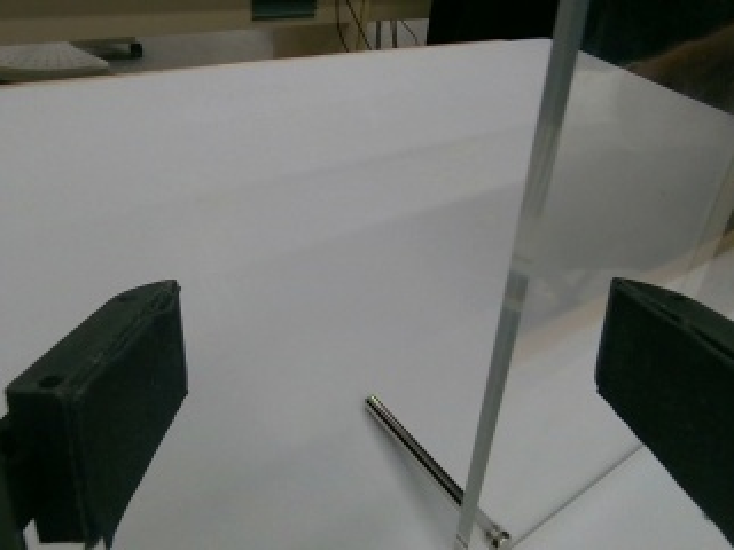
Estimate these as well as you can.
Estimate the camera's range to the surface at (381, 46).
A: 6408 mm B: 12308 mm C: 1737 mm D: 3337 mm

C

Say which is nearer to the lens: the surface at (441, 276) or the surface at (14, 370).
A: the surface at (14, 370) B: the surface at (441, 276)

A

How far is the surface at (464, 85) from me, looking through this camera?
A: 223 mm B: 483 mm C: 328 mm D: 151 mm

B

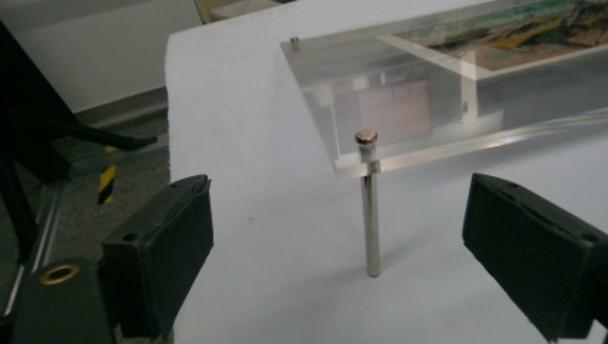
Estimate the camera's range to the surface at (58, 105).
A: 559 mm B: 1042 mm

B

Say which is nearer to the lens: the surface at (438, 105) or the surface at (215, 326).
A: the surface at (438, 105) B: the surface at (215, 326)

B

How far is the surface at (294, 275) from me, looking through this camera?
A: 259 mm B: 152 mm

B

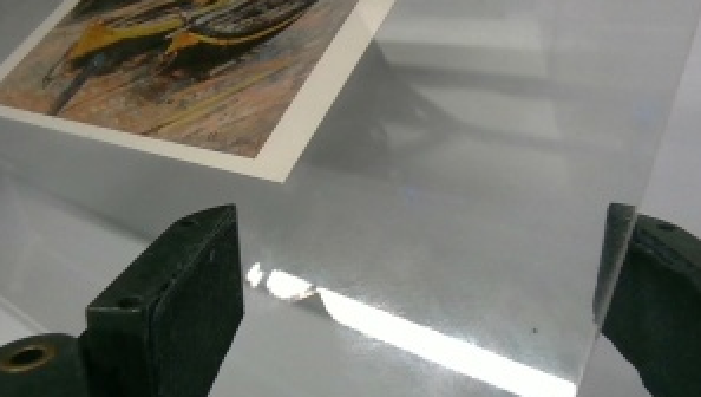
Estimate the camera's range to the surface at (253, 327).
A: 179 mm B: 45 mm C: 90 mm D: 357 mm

A

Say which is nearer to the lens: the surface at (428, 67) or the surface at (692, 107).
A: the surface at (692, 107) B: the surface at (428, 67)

A

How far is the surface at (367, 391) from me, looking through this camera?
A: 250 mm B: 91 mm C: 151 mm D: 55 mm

C

